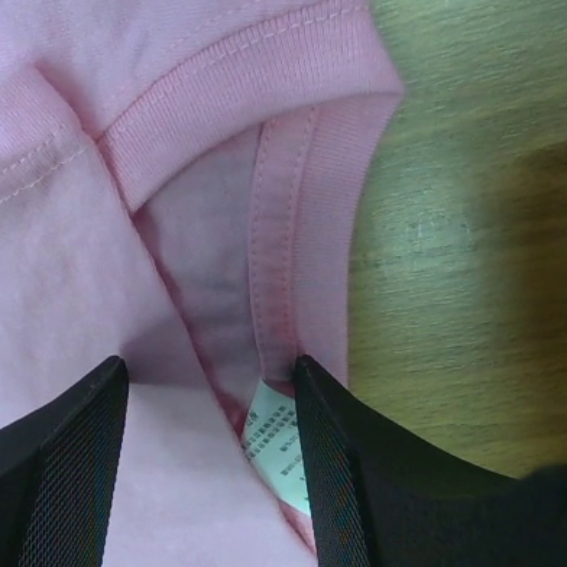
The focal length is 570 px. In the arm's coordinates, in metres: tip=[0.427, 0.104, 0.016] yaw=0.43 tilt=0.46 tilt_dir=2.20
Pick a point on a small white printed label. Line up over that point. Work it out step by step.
Small white printed label: at (272, 443)
Where the gripper would land: (209, 365)
Offset right in the image ≈ 0.017 m
Offset up in the image ≈ -0.024 m
Image right, in the arm's axes = (cos(yaw), sin(yaw)) = (cos(0.43), sin(0.43)) = (0.909, 0.417)
Image up, in the arm's axes = (-sin(yaw), cos(yaw)) = (-0.417, 0.909)
Move = offset right × image right + offset up × image up = 0.017 × (0.909, 0.417) + (-0.024) × (-0.417, 0.909) = (0.025, -0.015) m
Goal = tip + move = (0.427, 0.104) + (0.025, -0.015) = (0.452, 0.089) m
Length of the move = √(0.025² + (-0.015)²) = 0.029 m
Lined up to begin with (within 0.02 m)? 0.029 ≥ 0.02, so no
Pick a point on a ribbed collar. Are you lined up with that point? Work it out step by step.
Ribbed collar: at (242, 81)
Where the gripper would land: (209, 365)
Offset right in the image ≈ 0.009 m
Offset up in the image ≈ 0.071 m
Image right, in the arm's axes = (cos(yaw), sin(yaw)) = (cos(0.43), sin(0.43)) = (0.909, 0.417)
Image up, in the arm's axes = (-sin(yaw), cos(yaw)) = (-0.417, 0.909)
Move = offset right × image right + offset up × image up = 0.009 × (0.909, 0.417) + 0.071 × (-0.417, 0.909) = (-0.021, 0.068) m
Goal = tip + move = (0.427, 0.104) + (-0.021, 0.068) = (0.406, 0.172) m
Length of the move = √((-0.021)² + 0.068²) = 0.071 m
Lined up (within 0.02 m)? 0.071 ≥ 0.02, so no
